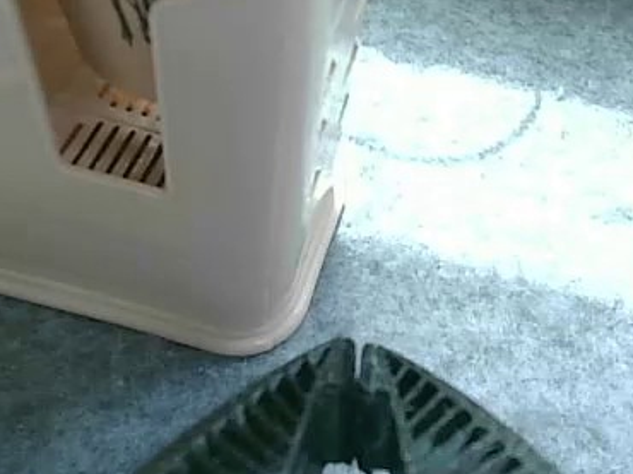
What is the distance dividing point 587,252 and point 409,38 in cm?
10.5

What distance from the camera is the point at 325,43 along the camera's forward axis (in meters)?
0.13

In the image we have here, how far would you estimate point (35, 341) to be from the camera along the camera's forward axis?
193 millimetres

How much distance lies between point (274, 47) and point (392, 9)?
0.18m

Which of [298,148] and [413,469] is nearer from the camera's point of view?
[413,469]

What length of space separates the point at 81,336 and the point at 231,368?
0.04 m

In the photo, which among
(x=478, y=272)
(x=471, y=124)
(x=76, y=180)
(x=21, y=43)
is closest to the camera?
(x=21, y=43)

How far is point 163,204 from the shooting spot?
156 millimetres

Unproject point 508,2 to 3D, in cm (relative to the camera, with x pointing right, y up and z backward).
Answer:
(7.6, 9.3, -29.8)

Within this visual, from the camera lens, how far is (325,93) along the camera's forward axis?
14.8 centimetres

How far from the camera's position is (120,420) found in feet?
0.60

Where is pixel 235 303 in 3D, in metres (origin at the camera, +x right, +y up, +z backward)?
(-0.019, -0.015, -0.183)

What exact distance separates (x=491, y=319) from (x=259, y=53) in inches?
4.56

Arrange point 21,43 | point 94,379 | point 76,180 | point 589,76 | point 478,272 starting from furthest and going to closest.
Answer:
point 589,76, point 478,272, point 94,379, point 76,180, point 21,43

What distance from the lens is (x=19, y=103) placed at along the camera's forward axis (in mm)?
143

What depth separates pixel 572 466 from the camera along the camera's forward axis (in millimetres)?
184

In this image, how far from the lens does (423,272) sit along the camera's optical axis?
0.705 feet

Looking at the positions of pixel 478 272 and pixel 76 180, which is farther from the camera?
pixel 478 272

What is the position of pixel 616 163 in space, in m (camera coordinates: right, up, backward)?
(0.100, 0.025, -0.249)

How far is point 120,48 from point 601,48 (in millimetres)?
212

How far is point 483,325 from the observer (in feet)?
0.68

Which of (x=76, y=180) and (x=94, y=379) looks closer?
(x=76, y=180)
